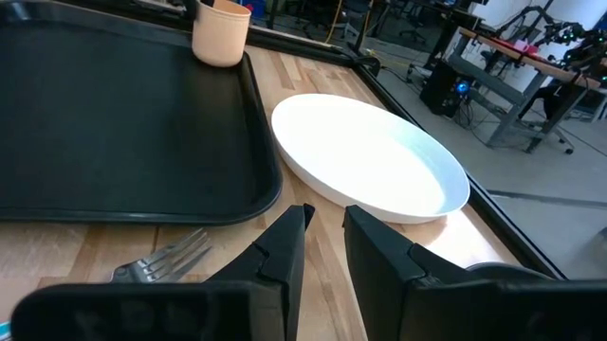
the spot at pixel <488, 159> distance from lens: 303.4 cm
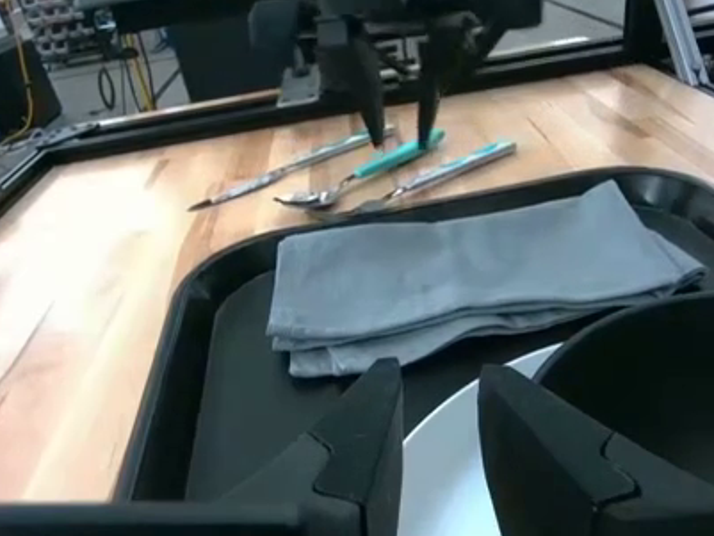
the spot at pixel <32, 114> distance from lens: 365.3 cm
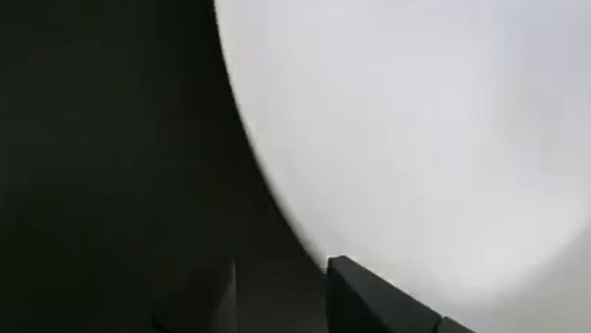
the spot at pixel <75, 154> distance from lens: 15.0 cm
